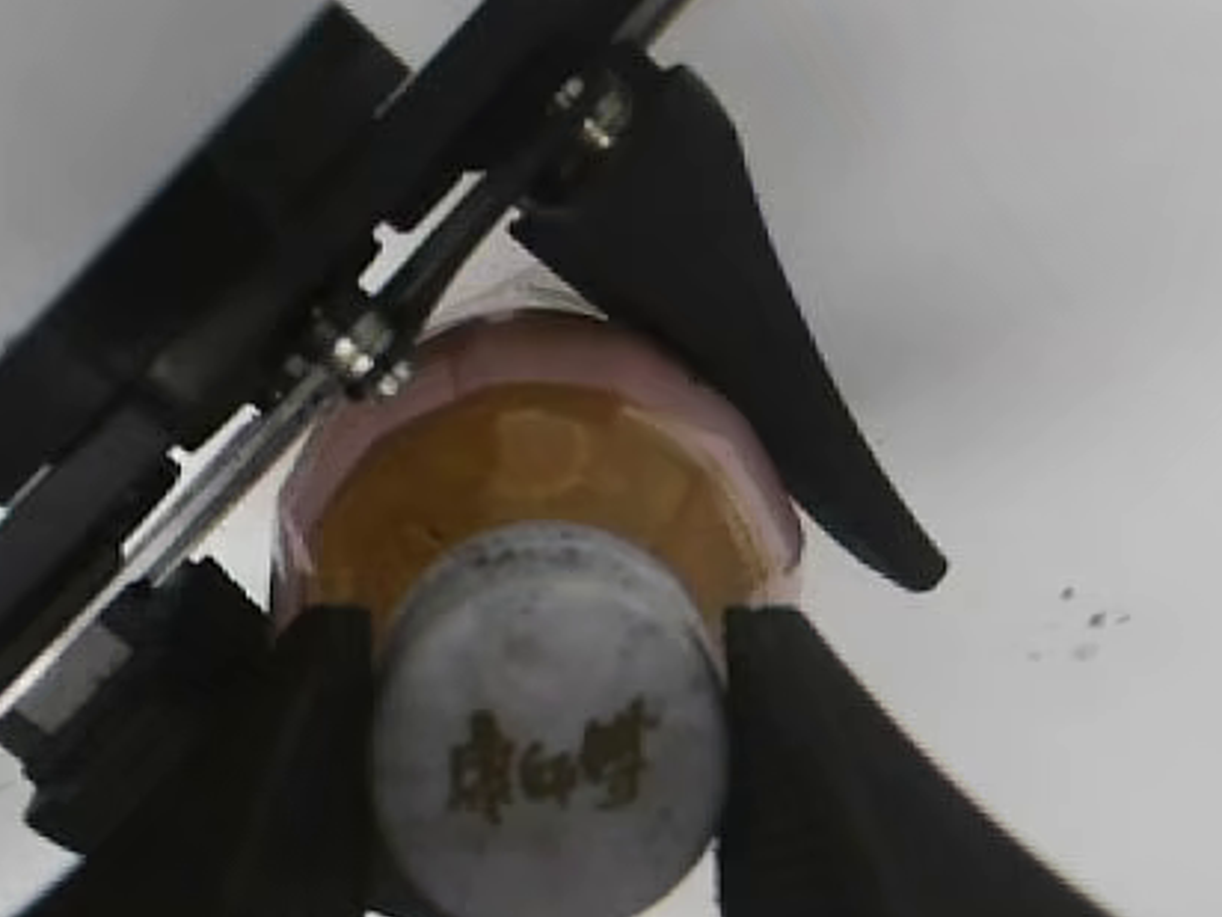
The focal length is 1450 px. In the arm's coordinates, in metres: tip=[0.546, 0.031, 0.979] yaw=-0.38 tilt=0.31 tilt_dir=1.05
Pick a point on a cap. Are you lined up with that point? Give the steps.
Cap: at (547, 755)
Where the gripper would land: (554, 723)
Gap right in the image ≈ -0.002 m
Gap up in the image ≈ 0.001 m
Image right, in the arm's axes = (cos(yaw), sin(yaw)) = (cos(-0.38), sin(-0.38)) = (0.929, -0.371)
Image up, in the arm's axes = (-sin(yaw), cos(yaw)) = (0.371, 0.929)
Move = gap right × image right + gap up × image up = -0.002 × (0.929, -0.371) + 0.001 × (0.371, 0.929) = (-0.001, 0.002) m
New position = tip + move = (0.546, 0.031) + (-0.001, 0.002) = (0.545, 0.033) m
Distance to move = √((-0.001)² + 0.002²) = 0.002 m
Lined up (within 0.02 m)? 0.002 < 0.02, so yes
